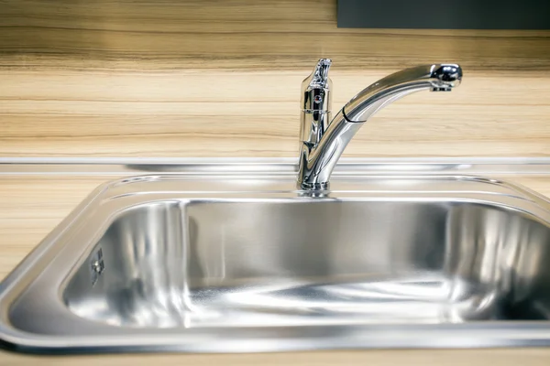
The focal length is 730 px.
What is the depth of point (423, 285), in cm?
111.5
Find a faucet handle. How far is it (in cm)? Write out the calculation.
Position in the image: (315, 103)
Edge pixels: (310, 145), (322, 59)
Size in the image = √((322 − 310)² + (145 − 59)²) = 87 px
True size ≈ 13.2 cm
Distance from the camera = focal length × true size / size in the image = 730 × 13.2 / 87 = 110.8 cm
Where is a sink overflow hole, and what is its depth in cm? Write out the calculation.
Position in the image: (96, 265)
Edge pixels: (93, 285), (99, 248)
Size in the image = √((99 − 93)² + (285 − 248)²) = 37 px
True size ≈ 5.0 cm
Distance from the camera = focal length × true size / size in the image = 730 × 5.0 / 37 = 98.6 cm
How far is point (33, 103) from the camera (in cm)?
119.7
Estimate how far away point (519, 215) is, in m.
1.071
